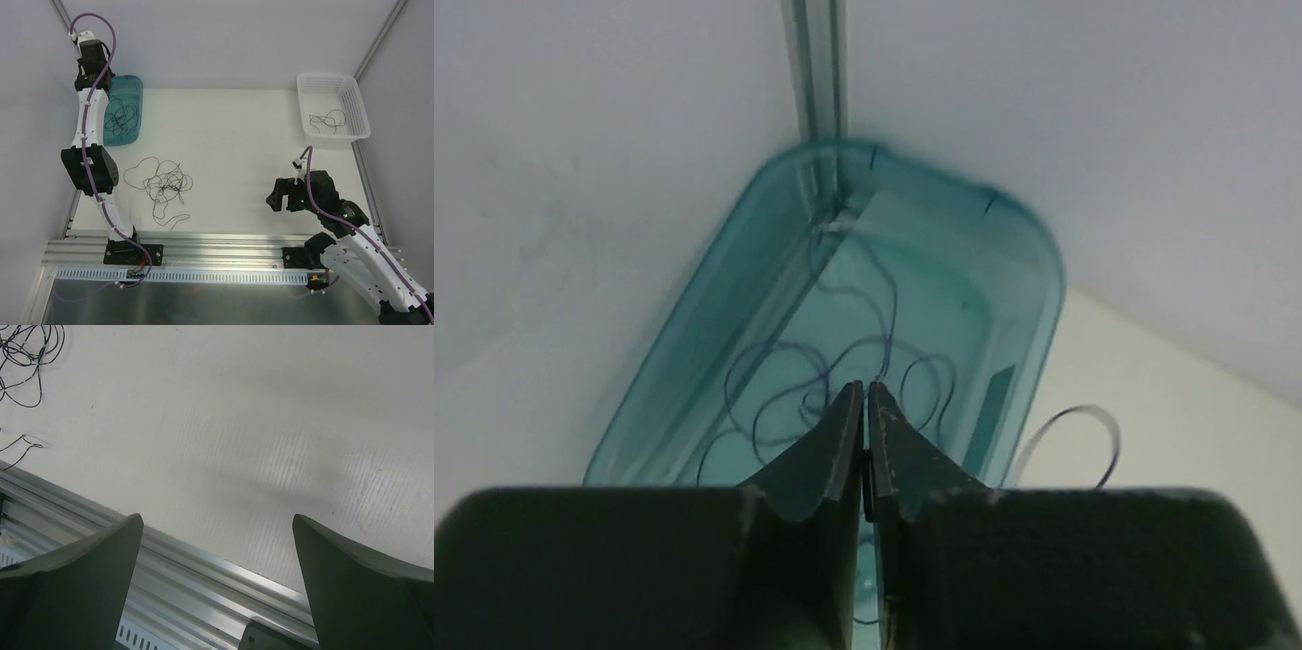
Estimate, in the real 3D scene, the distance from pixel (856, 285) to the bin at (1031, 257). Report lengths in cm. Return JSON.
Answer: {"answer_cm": 15.6}
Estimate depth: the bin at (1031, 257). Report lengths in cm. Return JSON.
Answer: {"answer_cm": 42.0}
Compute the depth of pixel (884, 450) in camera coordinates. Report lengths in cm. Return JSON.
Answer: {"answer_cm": 9.4}
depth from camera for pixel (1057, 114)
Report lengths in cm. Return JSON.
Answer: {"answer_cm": 32.6}
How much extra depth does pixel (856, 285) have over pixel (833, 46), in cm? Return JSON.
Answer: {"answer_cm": 10.8}
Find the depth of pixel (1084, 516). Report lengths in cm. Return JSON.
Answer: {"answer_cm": 3.2}
